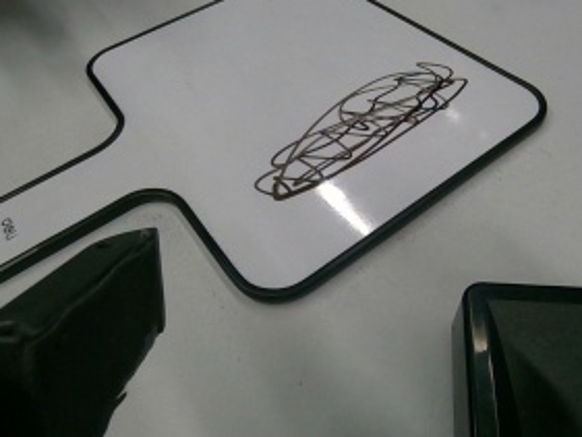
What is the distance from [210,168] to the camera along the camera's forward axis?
0.20 m

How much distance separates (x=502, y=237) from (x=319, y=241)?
6.9cm

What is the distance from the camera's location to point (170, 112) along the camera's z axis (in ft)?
0.76

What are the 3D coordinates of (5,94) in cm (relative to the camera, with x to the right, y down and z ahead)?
(-16.4, -7.2, 27.1)

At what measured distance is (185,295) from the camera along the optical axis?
17.1cm

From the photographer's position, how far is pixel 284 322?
15.8 cm

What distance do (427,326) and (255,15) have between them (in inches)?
8.65

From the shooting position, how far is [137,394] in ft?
0.50

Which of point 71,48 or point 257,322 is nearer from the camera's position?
point 257,322

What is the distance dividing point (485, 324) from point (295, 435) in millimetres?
65

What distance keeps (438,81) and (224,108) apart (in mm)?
107

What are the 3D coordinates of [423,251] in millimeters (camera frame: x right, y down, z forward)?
(50, 12, 165)

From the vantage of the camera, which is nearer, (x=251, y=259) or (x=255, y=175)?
(x=251, y=259)

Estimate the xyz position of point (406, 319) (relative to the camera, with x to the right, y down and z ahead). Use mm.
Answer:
(39, 34, 151)

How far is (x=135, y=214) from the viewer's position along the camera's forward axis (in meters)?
0.20

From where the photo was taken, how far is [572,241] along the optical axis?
15.7 cm

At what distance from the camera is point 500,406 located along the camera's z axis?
10.6cm

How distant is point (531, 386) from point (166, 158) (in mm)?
172

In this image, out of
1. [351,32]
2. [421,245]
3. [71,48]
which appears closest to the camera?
[421,245]

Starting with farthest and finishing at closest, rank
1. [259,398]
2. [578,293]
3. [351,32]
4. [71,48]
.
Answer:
[71,48] → [351,32] → [259,398] → [578,293]

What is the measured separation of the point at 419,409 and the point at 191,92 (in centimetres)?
18.8

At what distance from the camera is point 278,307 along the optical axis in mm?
161
